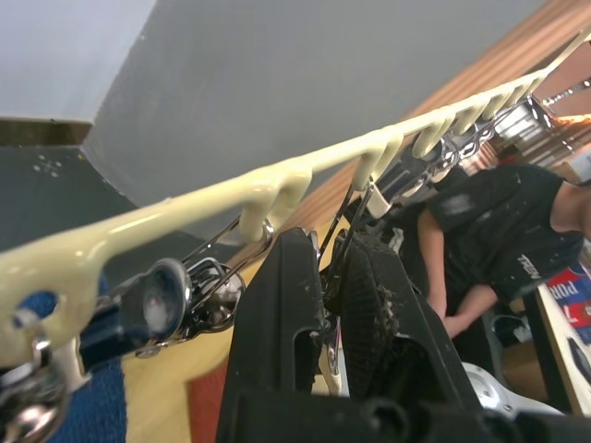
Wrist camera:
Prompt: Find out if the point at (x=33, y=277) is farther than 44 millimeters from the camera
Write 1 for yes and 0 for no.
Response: 1

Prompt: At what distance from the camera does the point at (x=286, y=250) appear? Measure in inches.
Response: Depth: 3.1 inches.

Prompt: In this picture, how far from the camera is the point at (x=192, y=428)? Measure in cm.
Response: I'd estimate 27.9 centimeters.

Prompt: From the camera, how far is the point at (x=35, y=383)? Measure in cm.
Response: I'd estimate 8.6 centimeters.

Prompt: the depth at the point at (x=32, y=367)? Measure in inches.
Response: 3.2 inches, roughly.

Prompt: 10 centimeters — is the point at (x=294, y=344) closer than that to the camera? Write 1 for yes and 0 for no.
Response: 1

